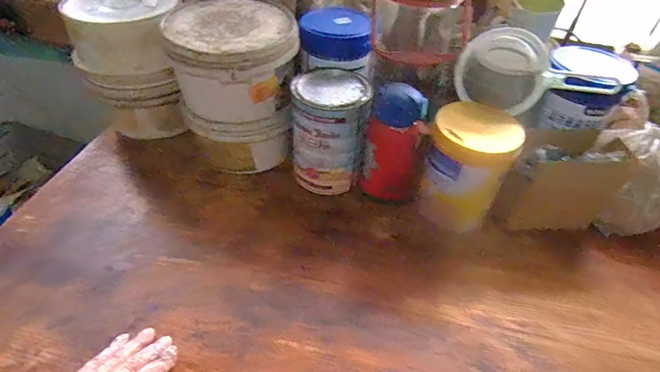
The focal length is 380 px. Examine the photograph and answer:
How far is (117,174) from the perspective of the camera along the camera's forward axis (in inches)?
26.58

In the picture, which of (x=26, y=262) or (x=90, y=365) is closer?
(x=90, y=365)

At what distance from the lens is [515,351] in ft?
1.569

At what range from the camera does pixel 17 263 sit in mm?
531

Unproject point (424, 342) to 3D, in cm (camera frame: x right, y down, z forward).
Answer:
(12.1, 19.9, 47.7)

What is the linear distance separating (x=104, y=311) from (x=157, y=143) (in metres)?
0.332

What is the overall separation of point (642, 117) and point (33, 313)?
37.23 inches

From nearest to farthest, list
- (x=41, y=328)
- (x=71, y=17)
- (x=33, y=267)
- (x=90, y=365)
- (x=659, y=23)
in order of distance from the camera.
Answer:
(x=90, y=365) → (x=41, y=328) → (x=33, y=267) → (x=71, y=17) → (x=659, y=23)

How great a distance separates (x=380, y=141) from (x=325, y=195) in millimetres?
139

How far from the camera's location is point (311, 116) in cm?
56.7

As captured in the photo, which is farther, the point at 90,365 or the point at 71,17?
the point at 71,17

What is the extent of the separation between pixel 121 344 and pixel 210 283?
0.408ft

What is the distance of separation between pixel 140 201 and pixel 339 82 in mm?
381

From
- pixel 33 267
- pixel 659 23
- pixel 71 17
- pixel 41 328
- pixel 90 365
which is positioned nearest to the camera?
pixel 90 365

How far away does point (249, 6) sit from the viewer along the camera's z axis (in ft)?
2.097

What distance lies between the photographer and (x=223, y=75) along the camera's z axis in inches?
21.47

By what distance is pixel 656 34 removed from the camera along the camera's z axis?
71.7cm

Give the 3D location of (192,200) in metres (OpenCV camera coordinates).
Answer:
(-0.228, 0.023, 0.636)

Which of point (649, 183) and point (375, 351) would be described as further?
point (649, 183)

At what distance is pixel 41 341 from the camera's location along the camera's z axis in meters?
0.464

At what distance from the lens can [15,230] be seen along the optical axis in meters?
0.567

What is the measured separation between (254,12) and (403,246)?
45.7 centimetres

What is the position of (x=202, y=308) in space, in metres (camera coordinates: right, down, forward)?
(-0.168, 0.162, 0.505)
